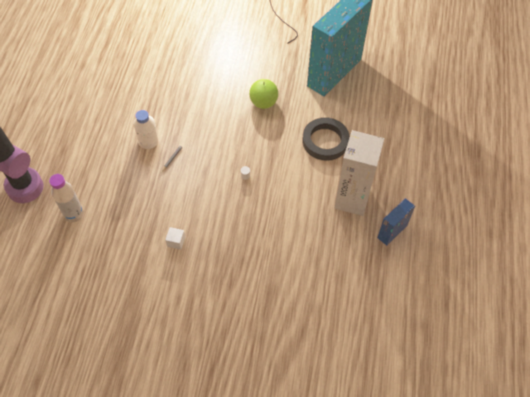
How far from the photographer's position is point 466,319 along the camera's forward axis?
4.397ft

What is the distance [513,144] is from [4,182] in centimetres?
120.3

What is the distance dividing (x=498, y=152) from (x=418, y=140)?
0.191 m

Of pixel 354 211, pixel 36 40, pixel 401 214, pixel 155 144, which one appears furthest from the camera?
pixel 36 40

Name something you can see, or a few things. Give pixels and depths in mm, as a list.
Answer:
- box [358, 172]: 1329 mm
- cube [175, 238]: 1398 mm

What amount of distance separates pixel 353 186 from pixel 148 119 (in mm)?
496

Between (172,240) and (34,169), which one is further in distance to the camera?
(34,169)

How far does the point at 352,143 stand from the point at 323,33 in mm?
309

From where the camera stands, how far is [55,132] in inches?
62.30

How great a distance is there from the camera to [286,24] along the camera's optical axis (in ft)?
5.822

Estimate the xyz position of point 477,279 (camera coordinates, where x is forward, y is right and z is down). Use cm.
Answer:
(138.6, 45.6, 17.5)

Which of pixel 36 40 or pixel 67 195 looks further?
pixel 36 40

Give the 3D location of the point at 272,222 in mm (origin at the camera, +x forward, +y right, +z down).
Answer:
(1456, 16, 55)

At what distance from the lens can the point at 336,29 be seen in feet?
4.841

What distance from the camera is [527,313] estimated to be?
1.348m

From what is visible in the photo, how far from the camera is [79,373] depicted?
4.194 ft

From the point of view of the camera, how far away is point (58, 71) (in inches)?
66.31

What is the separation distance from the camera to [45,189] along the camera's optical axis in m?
1.498
